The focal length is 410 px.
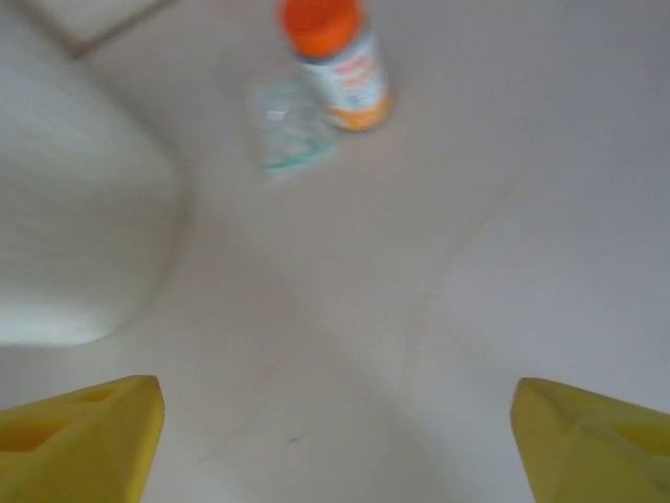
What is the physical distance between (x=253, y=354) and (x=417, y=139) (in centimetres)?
20.7

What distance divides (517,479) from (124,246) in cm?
30.4

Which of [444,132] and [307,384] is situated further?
[444,132]

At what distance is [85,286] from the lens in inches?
11.56

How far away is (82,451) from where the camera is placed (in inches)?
2.74

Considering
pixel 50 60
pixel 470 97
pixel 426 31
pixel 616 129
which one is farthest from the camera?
pixel 426 31

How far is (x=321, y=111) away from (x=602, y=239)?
0.760 feet

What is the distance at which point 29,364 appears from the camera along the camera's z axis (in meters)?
0.378

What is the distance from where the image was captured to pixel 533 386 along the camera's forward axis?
0.299ft

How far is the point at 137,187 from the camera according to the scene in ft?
1.023

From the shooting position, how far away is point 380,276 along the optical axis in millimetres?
296

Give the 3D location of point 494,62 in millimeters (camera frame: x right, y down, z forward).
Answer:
(127, -148, 320)

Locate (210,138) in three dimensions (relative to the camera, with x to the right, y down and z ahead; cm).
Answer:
(-11.7, -10.8, 39.2)

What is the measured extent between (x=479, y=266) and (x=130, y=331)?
0.951 ft

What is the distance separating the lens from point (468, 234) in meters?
0.286

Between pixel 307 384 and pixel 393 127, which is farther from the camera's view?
pixel 393 127

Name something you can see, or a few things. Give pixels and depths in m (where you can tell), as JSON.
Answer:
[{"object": "clear packet", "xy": [293, 141]}, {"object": "orange-capped bottle", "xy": [337, 63], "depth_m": 0.266}]

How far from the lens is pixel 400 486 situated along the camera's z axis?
0.251 meters
